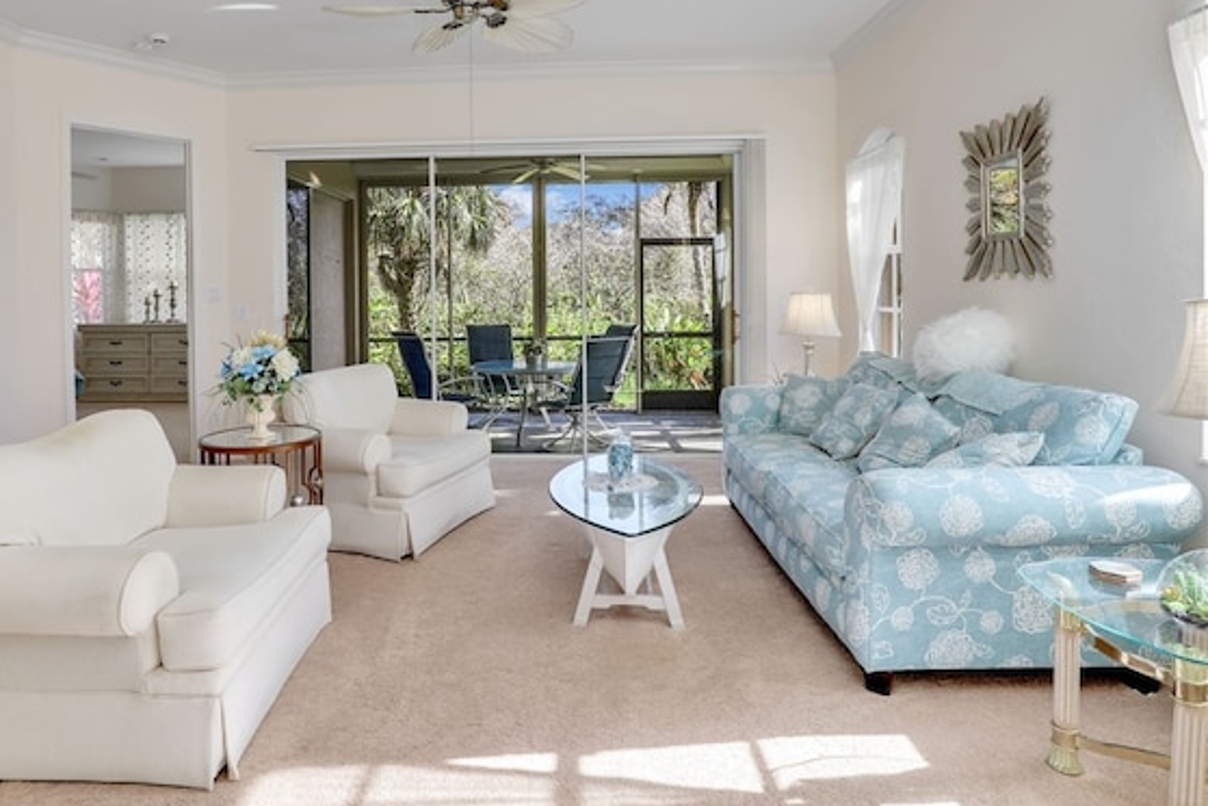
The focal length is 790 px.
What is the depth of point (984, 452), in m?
2.66
